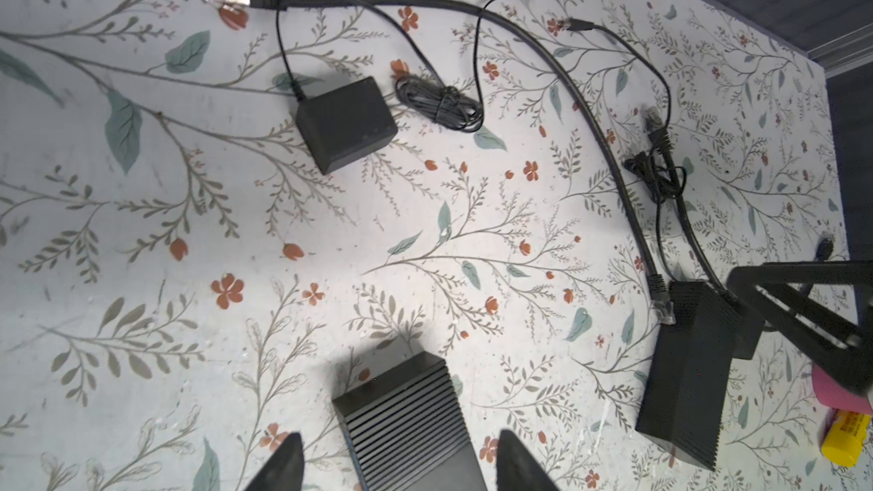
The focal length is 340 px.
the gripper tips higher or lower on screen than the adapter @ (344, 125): lower
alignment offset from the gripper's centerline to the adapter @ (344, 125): left 28 millimeters and up 65 millimeters
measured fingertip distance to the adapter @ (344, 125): 158 millimeters
